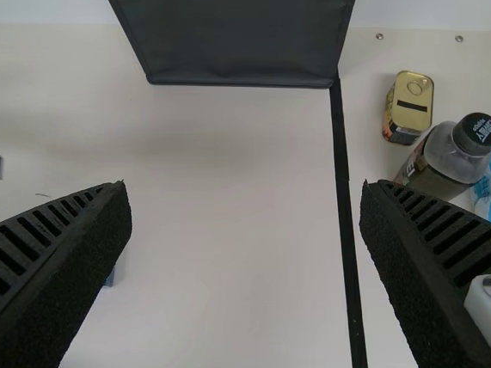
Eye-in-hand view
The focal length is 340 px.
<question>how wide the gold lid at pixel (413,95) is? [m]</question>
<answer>0.055 m</answer>
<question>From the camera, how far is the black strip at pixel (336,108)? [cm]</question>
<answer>52.9 cm</answer>
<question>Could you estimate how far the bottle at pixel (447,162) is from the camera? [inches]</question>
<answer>13.6 in</answer>
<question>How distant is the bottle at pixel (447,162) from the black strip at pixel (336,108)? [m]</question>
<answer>0.218 m</answer>
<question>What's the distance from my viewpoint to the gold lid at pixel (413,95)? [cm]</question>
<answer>48.4 cm</answer>
